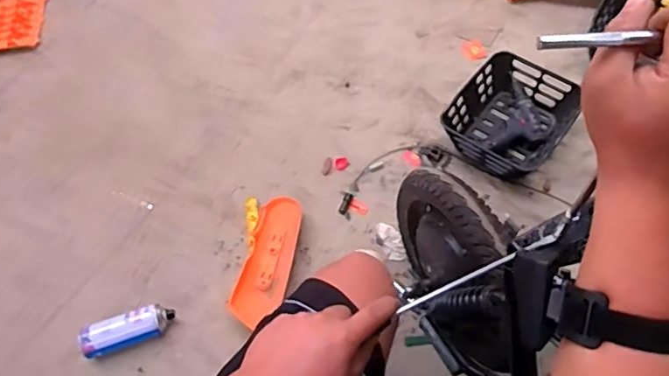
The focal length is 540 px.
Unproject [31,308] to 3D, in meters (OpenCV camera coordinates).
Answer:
(-0.686, 0.271, 1.294)

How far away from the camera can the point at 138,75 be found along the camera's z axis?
5.653 feet

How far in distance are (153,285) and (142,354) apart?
0.17m

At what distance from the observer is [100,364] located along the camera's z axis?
120.1 centimetres

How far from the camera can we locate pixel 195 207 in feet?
4.65

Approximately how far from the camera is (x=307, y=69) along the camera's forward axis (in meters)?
1.69

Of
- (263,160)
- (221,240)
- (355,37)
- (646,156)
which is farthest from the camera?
(355,37)

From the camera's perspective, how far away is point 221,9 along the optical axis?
6.265 ft

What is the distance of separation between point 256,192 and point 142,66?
66.3cm

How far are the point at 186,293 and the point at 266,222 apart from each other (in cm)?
24.5

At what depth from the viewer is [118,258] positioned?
135.4cm

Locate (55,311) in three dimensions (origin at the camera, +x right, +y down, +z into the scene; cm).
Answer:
(-63.5, 28.0, 129.7)

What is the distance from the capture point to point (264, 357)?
463 millimetres

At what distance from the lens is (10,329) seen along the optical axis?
126.9 cm

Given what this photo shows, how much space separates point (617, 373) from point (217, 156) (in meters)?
1.30

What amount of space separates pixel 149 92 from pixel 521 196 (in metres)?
1.15

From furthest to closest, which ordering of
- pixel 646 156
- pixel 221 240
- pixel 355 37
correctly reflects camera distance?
pixel 355 37 > pixel 221 240 > pixel 646 156

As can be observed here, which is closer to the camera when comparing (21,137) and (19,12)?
(21,137)

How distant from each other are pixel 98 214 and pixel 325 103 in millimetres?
679

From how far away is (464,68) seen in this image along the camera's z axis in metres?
1.67

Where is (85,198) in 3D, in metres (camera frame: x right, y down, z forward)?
(-0.646, 0.023, 1.450)

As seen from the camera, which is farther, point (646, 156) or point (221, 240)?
point (221, 240)

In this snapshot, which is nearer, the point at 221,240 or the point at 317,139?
the point at 221,240
